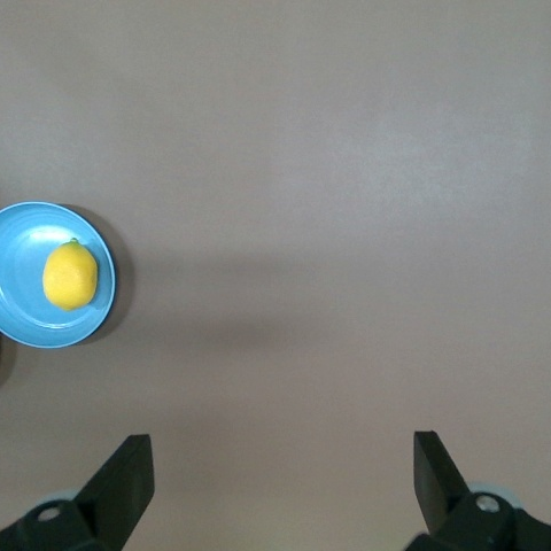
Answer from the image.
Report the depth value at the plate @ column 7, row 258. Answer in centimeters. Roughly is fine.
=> The camera is separated from the plate @ column 7, row 258 by 60 centimeters.
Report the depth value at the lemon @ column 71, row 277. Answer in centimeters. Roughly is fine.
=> The camera is separated from the lemon @ column 71, row 277 by 55 centimeters.
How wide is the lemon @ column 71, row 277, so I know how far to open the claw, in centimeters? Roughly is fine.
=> The real width of the lemon @ column 71, row 277 is roughly 8 centimeters.
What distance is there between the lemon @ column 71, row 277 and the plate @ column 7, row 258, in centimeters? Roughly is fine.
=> The 3D distance between the lemon @ column 71, row 277 and the plate @ column 7, row 258 comes to 13 centimeters.
